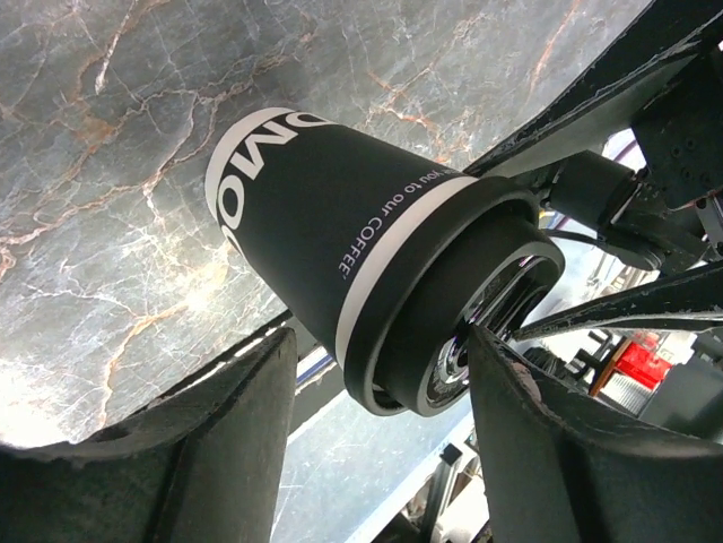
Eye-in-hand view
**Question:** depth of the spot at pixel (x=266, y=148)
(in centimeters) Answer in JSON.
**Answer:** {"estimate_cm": 17.1}

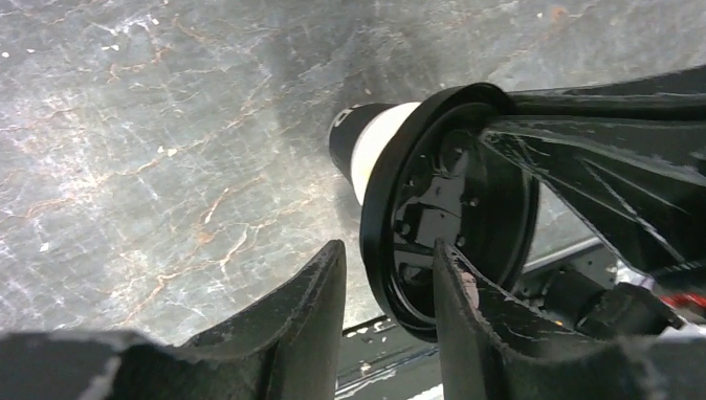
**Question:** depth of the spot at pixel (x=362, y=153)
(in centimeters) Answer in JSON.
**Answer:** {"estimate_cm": 28.3}

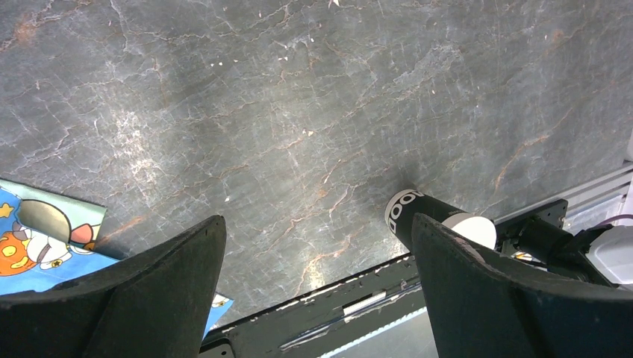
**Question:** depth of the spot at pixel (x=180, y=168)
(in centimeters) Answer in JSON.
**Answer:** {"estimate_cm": 30.5}

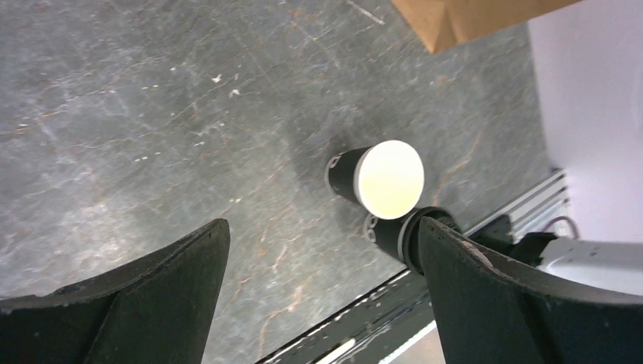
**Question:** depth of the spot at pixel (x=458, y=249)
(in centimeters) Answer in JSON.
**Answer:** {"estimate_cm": 10.4}

